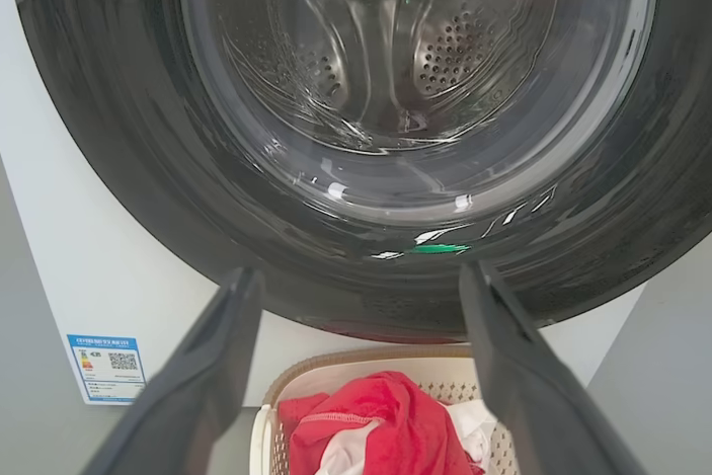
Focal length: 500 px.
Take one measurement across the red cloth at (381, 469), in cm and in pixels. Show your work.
Actual span ~ 15.6 cm
Opposite edges: (290, 471), (472, 468)
Apparent span = sqrt((472 - 290)**2 + (471 - 468)**2) = 182 px
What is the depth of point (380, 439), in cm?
37.5
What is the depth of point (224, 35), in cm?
35.0
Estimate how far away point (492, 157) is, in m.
0.40
